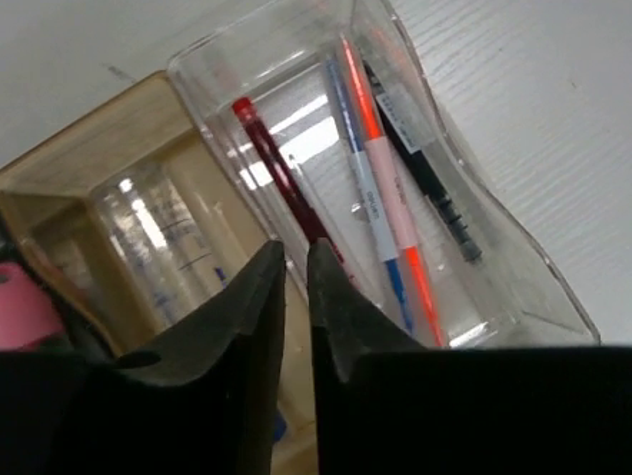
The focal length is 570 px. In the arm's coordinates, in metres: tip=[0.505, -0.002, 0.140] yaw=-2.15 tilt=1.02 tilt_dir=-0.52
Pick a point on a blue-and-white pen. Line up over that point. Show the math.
Blue-and-white pen: pixel (386, 246)
Going straight down, the gripper lands at: (332, 254)
Error right in the picture ≈ 0.024 m
Error up in the picture ≈ 0.003 m
Picture right, in the arm's axes = (cos(yaw), sin(yaw)) = (cos(-2.15), sin(-2.15)) = (-0.547, -0.837)
Picture up, in the arm's axes = (-sin(yaw), cos(yaw)) = (0.837, -0.547)
Move = error right × picture right + error up × picture up = 0.024 × (-0.547, -0.837) + 0.003 × (0.837, -0.547) = (-0.011, -0.022) m
Goal = tip + move = (0.505, -0.002) + (-0.011, -0.022) = (0.494, -0.024) m
Length of the move = √((-0.011)² + (-0.022)²) = 0.025 m
Lined up to begin with (within 0.02 m)? 0.025 ≥ 0.02, so no
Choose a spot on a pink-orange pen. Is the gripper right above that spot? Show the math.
Pink-orange pen: pixel (376, 142)
Going straight down, the gripper lands at: (332, 254)
Error right in the picture ≈ 0.021 m
Error up in the picture ≈ 0.048 m
Picture right, in the arm's axes = (cos(yaw), sin(yaw)) = (cos(-2.15), sin(-2.15)) = (-0.547, -0.837)
Picture up, in the arm's axes = (-sin(yaw), cos(yaw)) = (0.837, -0.547)
Move = error right × picture right + error up × picture up = 0.021 × (-0.547, -0.837) + 0.048 × (0.837, -0.547) = (0.029, -0.044) m
Goal = tip + move = (0.505, -0.002) + (0.029, -0.044) = (0.534, -0.046) m
Length of the move = √(0.029² + (-0.044)²) = 0.053 m
Lined up (within 0.02 m)? 0.053 ≥ 0.02, so no
